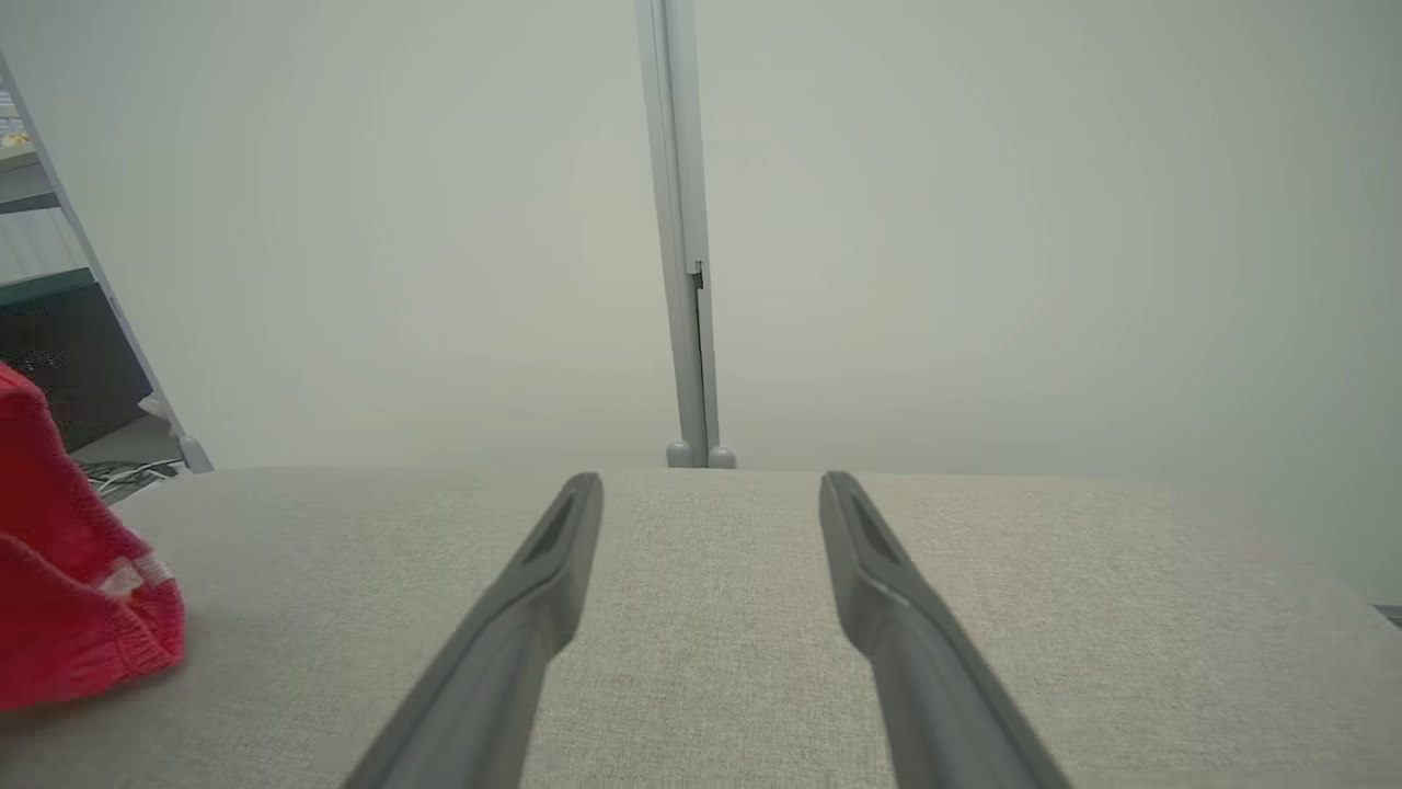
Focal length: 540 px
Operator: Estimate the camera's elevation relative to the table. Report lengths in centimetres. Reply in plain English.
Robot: The lens's height over the table is 22.6 cm.
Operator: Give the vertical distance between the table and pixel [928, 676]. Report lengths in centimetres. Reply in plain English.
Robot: Pixel [928, 676] is 16.9 cm above the table.
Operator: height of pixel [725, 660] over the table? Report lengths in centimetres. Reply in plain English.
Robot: Measured up from the table, pixel [725, 660] is at 0.0 cm.
